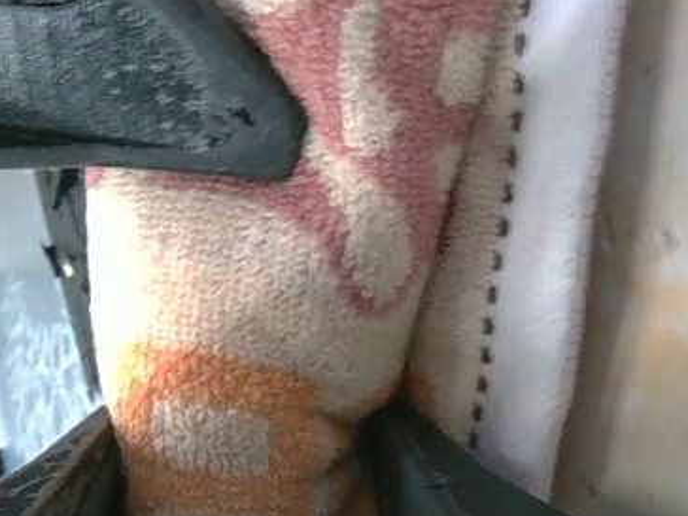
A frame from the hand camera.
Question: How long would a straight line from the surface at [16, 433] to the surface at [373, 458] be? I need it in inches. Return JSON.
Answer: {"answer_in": 22}

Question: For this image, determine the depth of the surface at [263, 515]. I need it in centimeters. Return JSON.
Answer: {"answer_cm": 12}

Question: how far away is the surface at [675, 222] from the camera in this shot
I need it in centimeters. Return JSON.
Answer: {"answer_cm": 10}

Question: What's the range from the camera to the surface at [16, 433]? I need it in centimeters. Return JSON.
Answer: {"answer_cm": 61}

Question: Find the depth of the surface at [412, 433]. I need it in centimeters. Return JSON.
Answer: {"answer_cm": 12}

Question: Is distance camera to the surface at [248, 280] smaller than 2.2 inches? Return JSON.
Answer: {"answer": false}

